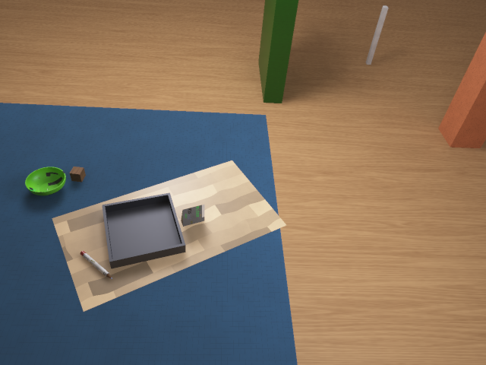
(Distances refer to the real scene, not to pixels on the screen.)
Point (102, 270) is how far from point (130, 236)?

9.6 cm

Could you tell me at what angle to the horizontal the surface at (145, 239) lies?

0°

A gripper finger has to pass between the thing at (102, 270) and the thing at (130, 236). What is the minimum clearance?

1.0 cm

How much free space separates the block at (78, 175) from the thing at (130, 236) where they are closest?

11.7 cm

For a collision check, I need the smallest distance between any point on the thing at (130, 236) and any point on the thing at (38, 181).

11.3 cm

